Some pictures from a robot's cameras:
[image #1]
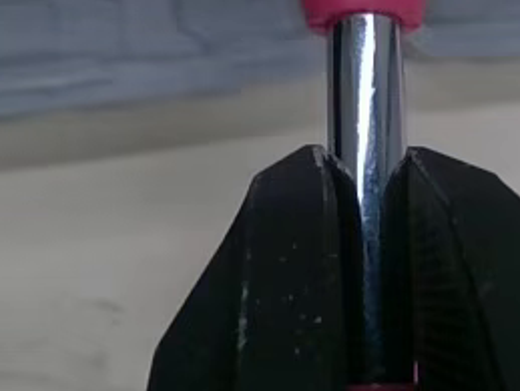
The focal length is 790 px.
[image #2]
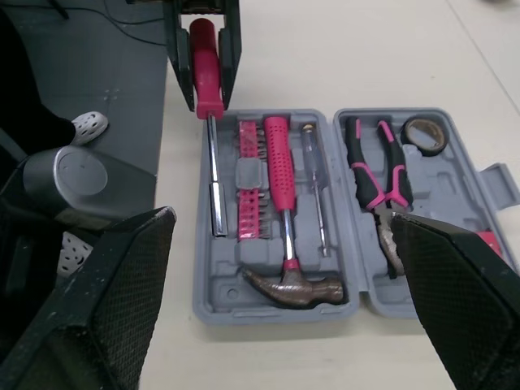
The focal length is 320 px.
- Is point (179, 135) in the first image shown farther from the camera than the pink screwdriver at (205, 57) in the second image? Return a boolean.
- false
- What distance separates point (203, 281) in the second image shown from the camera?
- 23.2 cm
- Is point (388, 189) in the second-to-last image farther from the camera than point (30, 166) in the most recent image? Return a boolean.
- false
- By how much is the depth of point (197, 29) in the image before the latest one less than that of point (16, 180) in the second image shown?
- 15.7 cm
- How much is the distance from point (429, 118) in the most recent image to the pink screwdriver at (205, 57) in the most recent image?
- 23.2 cm
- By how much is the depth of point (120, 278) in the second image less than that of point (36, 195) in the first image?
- 12.2 cm
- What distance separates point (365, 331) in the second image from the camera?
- 23.1 cm
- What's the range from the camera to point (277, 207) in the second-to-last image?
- 7.8 cm
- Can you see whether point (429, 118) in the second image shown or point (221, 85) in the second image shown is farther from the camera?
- point (429, 118) in the second image shown
